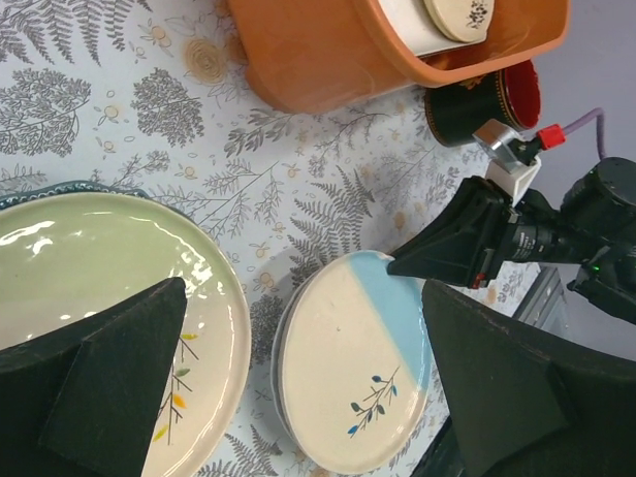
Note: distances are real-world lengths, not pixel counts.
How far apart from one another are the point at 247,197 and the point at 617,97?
602mm

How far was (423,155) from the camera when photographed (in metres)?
0.55

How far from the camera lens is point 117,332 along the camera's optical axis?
0.315ft

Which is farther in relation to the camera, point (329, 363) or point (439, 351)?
point (329, 363)

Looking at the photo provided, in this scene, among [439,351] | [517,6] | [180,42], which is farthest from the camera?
[517,6]

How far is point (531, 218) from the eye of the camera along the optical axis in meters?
0.39

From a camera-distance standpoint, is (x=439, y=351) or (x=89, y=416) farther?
(x=439, y=351)

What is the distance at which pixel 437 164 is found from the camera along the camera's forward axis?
0.57m

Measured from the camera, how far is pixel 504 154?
1.191 feet

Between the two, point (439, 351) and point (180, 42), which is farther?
point (180, 42)

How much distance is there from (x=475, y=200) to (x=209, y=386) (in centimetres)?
28.7

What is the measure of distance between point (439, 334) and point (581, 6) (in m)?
0.68

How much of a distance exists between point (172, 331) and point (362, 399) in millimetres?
293

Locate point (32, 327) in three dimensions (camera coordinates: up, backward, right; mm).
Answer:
(-50, -220, -160)

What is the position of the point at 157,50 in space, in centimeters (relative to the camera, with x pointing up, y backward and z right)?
(15.2, -32.1, -13.0)

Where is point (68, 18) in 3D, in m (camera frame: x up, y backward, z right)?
(0.157, -0.280, -0.178)

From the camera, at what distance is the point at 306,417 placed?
0.34 metres

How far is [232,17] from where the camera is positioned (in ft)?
1.21

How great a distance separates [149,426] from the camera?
0.12 meters

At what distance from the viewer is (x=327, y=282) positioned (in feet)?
1.20

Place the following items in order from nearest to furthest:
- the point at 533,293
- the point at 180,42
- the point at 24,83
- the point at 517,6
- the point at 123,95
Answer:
the point at 24,83 < the point at 123,95 < the point at 180,42 < the point at 517,6 < the point at 533,293

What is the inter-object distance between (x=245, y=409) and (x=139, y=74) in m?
0.29

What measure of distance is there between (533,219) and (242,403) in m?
0.32
